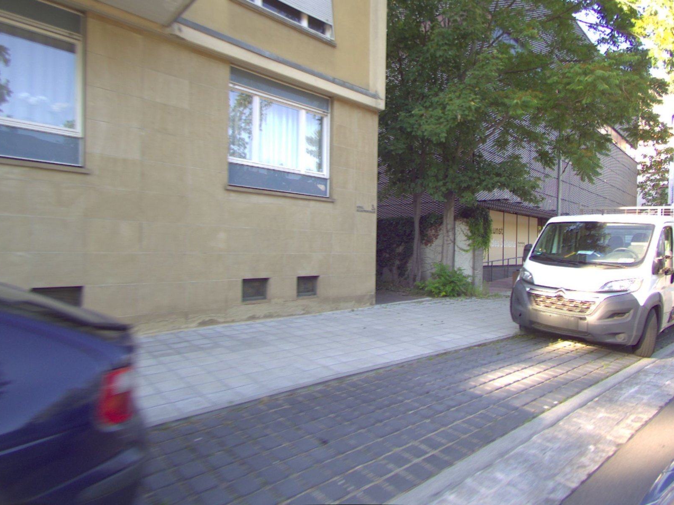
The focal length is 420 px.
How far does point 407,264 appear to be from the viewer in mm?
13626

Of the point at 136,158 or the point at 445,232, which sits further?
the point at 445,232

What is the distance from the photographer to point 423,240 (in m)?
13.2

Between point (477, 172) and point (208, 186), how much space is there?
6790mm

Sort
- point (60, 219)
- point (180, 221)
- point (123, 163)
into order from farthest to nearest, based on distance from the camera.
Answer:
point (180, 221)
point (123, 163)
point (60, 219)

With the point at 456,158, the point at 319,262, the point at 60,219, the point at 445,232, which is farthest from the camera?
the point at 445,232

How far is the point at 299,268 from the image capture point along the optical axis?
331 inches

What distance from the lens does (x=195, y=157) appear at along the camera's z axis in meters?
6.94

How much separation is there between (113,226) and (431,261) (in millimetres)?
9190

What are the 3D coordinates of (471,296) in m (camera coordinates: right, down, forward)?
(3.80, 1.20, 11.69)

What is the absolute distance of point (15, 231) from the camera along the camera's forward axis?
5.48m

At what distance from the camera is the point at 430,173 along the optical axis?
11392mm

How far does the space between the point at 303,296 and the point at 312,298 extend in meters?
0.24

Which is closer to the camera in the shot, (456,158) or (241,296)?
(241,296)

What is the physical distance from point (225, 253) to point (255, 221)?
820 millimetres

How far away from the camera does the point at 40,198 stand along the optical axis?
5.64 metres

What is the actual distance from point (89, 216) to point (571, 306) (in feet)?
23.4

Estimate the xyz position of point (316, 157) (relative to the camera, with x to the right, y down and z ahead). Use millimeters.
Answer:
(-438, -1998, 9160)

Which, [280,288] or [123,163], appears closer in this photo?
[123,163]

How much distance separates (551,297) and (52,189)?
7269 mm

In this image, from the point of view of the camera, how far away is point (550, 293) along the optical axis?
6.48 metres

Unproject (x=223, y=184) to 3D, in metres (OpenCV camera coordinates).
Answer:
(-1.96, -1.13, 7.31)

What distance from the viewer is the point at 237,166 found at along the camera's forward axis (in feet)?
25.0
